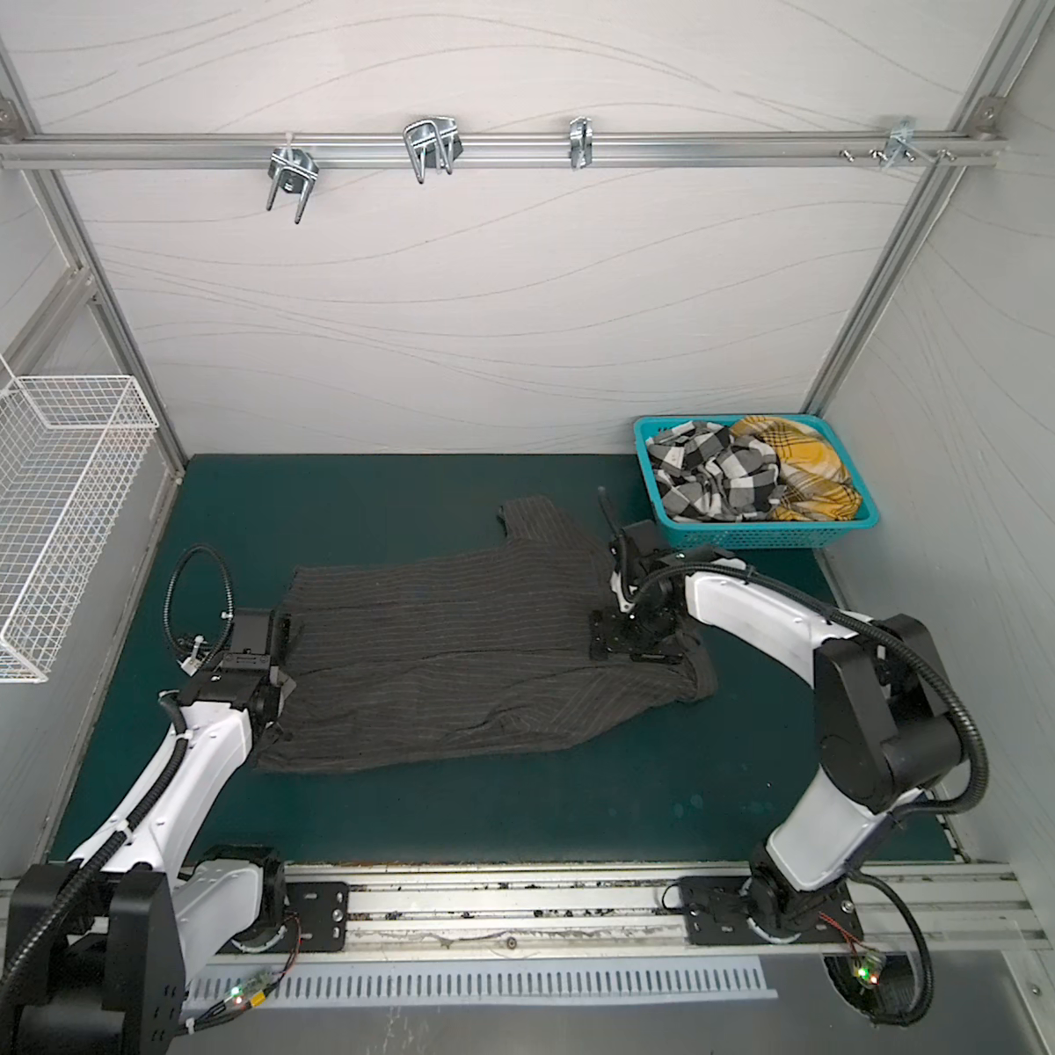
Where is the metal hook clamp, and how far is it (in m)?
(291, 167), 0.811 m
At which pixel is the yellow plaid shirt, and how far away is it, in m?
(815, 483), 1.053 m
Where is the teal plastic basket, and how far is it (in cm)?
(778, 481), 105.4 cm
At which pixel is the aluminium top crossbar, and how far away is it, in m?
(7, 149), 0.788 m
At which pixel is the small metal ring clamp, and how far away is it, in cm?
(581, 147), 80.5 cm
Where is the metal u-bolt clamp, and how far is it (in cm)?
(433, 143), 79.2 cm
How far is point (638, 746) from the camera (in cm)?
90.2
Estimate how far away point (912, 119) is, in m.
0.776
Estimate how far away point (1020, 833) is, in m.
0.773
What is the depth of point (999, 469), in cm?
80.2
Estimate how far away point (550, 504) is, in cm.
110.3
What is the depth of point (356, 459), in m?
1.247
